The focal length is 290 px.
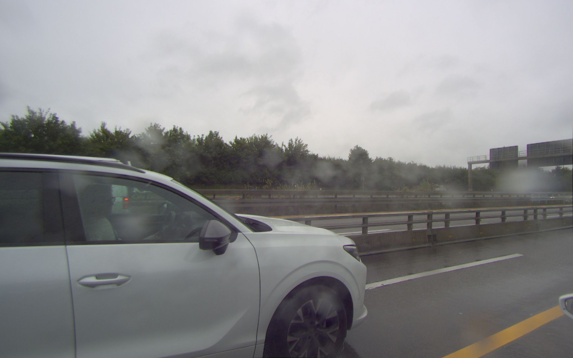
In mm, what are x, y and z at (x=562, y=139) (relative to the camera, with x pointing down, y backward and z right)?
(-6914, -50777, 47289)

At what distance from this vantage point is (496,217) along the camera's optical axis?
31.5 feet

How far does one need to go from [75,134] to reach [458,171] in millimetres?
70393

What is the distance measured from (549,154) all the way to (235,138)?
2158 inches

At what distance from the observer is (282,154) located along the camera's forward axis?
143 feet

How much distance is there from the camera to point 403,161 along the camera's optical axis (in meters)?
59.8

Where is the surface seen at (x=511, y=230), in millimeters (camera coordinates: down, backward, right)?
(1569, -9764, 7386)

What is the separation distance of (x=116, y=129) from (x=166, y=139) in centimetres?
532

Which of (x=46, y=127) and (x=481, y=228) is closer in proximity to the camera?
(x=481, y=228)

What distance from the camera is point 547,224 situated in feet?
35.7

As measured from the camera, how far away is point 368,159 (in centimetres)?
5184

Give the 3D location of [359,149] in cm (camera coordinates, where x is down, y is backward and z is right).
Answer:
(-536, -5203, 1258)

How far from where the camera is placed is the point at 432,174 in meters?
61.1

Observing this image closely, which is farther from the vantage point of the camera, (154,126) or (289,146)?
(289,146)

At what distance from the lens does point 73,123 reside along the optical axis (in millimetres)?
31385

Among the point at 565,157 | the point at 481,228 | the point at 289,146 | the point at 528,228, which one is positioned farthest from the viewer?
the point at 565,157

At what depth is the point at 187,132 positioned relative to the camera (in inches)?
1559

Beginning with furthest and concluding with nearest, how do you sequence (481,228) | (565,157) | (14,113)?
(565,157), (14,113), (481,228)

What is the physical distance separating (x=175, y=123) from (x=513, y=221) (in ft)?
114

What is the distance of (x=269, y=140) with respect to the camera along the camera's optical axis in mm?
42825

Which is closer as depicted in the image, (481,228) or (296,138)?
(481,228)

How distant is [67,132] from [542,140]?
239 feet

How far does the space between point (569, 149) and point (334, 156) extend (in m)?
38.8
